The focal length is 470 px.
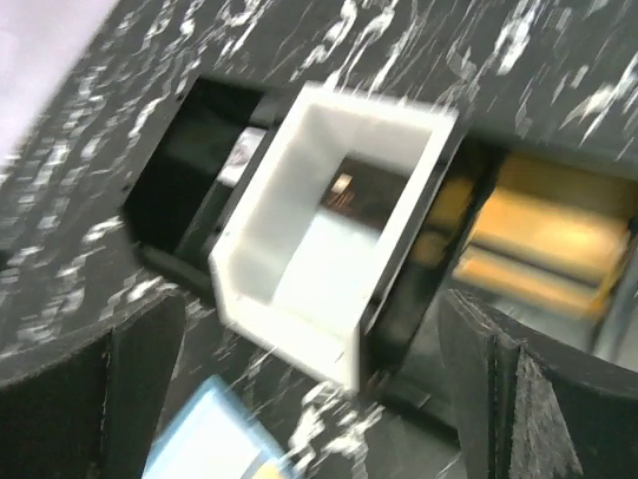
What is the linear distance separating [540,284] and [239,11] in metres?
0.45

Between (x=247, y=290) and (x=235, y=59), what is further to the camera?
(x=235, y=59)

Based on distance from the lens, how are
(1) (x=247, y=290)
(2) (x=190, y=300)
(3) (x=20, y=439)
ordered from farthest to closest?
(2) (x=190, y=300) → (1) (x=247, y=290) → (3) (x=20, y=439)

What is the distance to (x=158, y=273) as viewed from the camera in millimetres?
407

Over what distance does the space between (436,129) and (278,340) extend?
0.17 m

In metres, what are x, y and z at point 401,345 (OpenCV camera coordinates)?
(0.054, 0.069, 0.300)

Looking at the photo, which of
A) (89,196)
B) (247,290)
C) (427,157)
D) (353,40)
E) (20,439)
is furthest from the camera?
(89,196)

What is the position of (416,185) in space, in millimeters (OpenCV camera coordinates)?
(58, -32, 272)

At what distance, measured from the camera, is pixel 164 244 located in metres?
0.43

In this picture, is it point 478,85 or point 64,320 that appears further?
point 64,320

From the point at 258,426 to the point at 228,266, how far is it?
0.12m

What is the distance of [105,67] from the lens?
0.62 meters

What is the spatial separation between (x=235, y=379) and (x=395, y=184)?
199mm

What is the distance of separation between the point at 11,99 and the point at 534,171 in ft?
2.19

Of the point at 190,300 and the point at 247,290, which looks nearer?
the point at 247,290

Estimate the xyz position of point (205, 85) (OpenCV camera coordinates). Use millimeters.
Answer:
(-97, -133, 404)

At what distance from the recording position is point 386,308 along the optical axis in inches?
10.25

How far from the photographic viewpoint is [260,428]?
1.135ft

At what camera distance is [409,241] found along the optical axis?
0.26m

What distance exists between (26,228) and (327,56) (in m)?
0.41

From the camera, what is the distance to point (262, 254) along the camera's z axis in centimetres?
34.8

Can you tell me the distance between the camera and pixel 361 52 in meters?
0.43

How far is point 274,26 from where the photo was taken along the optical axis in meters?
0.50
